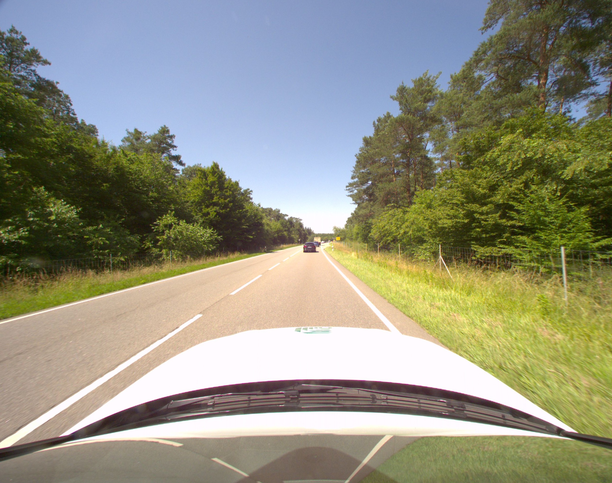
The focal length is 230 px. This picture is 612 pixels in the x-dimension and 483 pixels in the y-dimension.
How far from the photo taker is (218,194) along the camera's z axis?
2888 cm

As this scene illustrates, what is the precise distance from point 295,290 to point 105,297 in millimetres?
5589

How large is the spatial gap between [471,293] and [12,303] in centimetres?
1232

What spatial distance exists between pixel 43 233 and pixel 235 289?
38.6 feet

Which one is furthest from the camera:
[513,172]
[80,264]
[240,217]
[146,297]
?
[240,217]

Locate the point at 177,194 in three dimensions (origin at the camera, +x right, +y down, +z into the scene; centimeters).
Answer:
(-1807, -611, 3122)

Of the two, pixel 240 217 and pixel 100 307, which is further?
pixel 240 217

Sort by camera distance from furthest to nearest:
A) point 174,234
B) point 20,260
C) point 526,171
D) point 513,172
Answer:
point 174,234 > point 513,172 > point 526,171 > point 20,260

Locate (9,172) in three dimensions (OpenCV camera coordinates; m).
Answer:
(-13.84, -3.05, 10.53)

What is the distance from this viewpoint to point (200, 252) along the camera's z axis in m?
22.9

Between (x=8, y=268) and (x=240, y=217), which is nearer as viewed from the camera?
(x=8, y=268)

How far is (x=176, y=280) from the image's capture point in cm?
960

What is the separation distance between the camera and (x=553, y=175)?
10.6 meters

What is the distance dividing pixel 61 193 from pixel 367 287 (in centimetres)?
1955

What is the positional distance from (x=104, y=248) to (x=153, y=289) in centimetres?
933

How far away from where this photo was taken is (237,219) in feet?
108

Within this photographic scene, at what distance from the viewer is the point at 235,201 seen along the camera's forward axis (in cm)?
3350

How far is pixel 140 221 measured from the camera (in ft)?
71.5

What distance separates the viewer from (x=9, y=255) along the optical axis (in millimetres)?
9334

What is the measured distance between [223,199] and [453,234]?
25.2 metres

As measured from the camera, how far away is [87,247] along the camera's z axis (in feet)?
43.3

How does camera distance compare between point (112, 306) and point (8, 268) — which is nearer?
point (112, 306)

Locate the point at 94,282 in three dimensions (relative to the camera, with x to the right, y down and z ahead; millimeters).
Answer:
(-8624, 1659, 9160)
